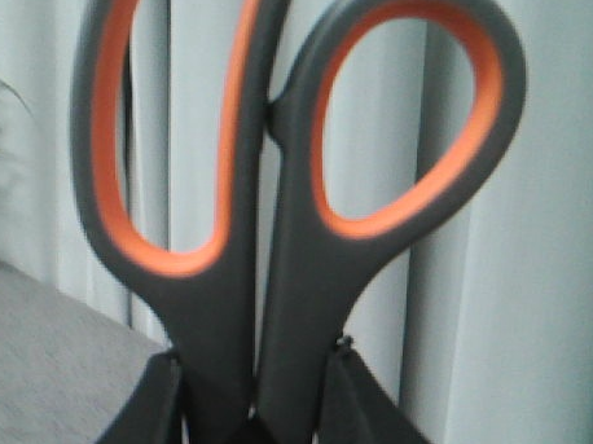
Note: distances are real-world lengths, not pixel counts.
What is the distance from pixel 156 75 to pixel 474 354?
15.13 inches

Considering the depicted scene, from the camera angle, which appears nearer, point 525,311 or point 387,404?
point 387,404

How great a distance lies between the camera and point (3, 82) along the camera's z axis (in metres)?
0.80

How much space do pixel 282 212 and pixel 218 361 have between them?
29 mm

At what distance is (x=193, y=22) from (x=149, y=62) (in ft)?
0.24

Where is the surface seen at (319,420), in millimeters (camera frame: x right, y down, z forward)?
(4, 33, 107)

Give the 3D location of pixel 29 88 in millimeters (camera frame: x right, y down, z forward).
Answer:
(-333, -166, 776)

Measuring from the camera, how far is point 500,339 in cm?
44.5

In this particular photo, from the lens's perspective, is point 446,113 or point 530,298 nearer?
point 530,298

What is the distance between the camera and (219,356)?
0.11 meters

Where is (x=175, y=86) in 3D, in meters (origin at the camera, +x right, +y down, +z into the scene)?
(-0.113, -0.127, 0.587)

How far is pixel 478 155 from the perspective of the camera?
0.12m

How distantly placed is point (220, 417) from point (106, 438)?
0.03m

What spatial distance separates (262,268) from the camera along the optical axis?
114 millimetres

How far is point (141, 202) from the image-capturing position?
2.153 ft

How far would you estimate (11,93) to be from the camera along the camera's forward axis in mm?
798

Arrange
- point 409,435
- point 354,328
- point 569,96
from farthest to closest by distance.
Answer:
1. point 354,328
2. point 569,96
3. point 409,435

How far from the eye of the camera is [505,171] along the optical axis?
1.386 ft

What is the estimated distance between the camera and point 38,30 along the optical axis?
74.5cm

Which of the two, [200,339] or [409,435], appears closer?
[409,435]

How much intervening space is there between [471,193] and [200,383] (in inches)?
2.51

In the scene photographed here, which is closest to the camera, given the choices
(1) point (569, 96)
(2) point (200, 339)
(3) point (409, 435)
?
(3) point (409, 435)

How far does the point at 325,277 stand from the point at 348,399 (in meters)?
0.03
